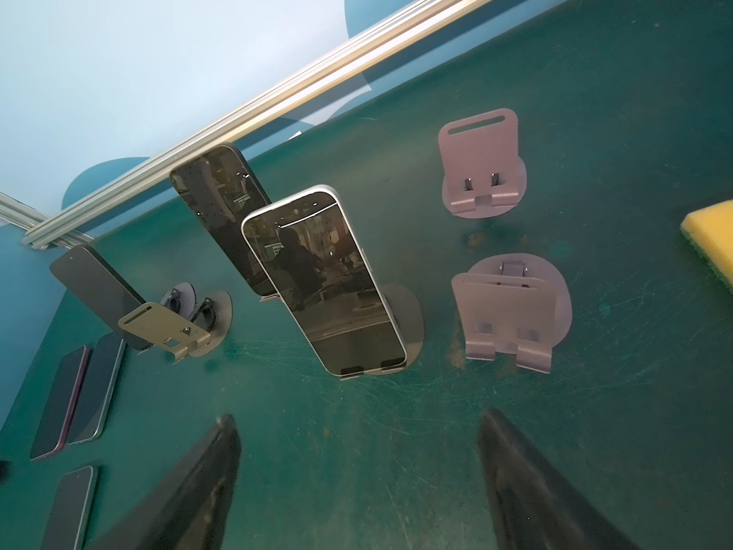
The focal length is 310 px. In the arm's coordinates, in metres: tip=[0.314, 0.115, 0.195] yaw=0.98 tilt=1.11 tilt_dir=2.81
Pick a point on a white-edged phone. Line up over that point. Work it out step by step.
White-edged phone: pixel (324, 281)
Spot straight below the gripper: (458, 451)
Error right in the image ≈ -0.053 m
Error up in the image ≈ 0.092 m
Image right, in the arm's axes = (cos(yaw), sin(yaw)) = (cos(0.98), sin(0.98)) = (0.557, 0.830)
Image up, in the arm's axes = (-sin(yaw), cos(yaw)) = (-0.830, 0.557)
Move = error right × image right + error up × image up = -0.053 × (0.557, 0.830) + 0.092 × (-0.830, 0.557) = (-0.106, 0.007) m
Goal = tip + move = (0.314, 0.115) + (-0.106, 0.007) = (0.208, 0.122) m
Length of the move = √((-0.106)² + 0.007²) = 0.106 m
Lined up to begin with (within 0.02 m)? 0.106 ≥ 0.02, so no
